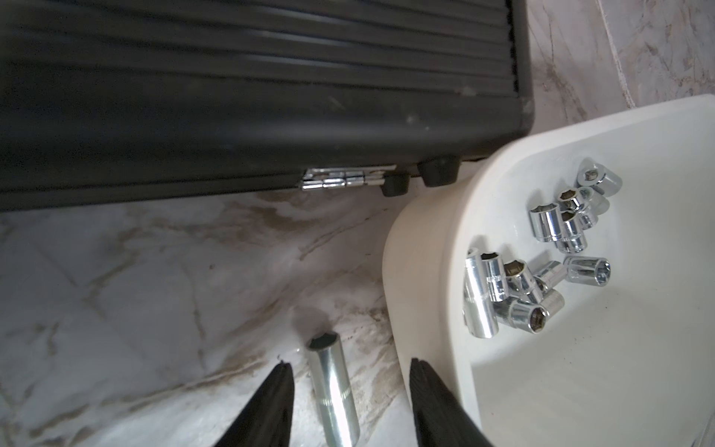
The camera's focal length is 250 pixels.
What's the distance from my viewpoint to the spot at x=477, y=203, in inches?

Looks like 2.9 in.

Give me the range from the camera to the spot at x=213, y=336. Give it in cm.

Roughly 10.8 cm from the viewpoint.

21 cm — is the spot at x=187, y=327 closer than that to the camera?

yes

